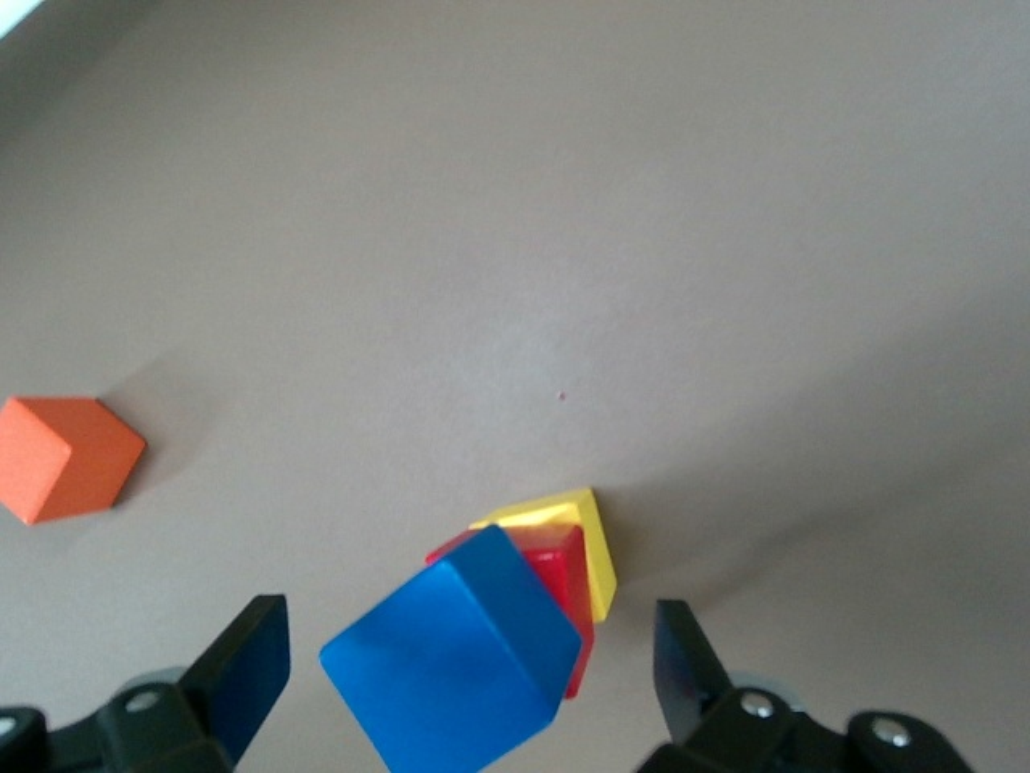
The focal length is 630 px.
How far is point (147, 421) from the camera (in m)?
0.366
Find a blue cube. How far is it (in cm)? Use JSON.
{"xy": [454, 661], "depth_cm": 15.5}
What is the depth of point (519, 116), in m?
0.317
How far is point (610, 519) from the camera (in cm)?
30.0
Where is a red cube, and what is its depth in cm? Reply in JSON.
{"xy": [564, 582], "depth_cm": 19.7}
